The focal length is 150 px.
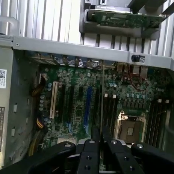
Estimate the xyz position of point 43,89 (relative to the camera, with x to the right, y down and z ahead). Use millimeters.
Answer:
(-103, 5, 353)

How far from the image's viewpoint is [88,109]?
0.358 m

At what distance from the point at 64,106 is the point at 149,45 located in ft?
0.895

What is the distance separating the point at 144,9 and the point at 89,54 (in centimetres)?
26.6

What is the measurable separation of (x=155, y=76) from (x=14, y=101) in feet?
1.071

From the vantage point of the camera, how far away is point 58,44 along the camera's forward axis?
0.202m

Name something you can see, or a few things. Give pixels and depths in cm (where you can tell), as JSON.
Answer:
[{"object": "CPU socket", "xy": [130, 128], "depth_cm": 37.8}, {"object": "ram", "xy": [101, 101]}]

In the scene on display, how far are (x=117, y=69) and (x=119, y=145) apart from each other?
266 millimetres

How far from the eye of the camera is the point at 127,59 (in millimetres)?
213

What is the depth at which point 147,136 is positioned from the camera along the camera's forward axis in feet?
1.263

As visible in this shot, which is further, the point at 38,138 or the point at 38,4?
the point at 38,4

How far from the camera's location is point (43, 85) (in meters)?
0.294

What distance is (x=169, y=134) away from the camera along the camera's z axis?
1.223 ft

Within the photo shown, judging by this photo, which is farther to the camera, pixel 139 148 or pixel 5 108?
pixel 5 108

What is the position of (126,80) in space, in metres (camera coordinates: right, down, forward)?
(0.097, -0.017, 0.367)

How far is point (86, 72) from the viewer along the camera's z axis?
36.1 centimetres

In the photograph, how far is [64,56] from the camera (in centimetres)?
23.0
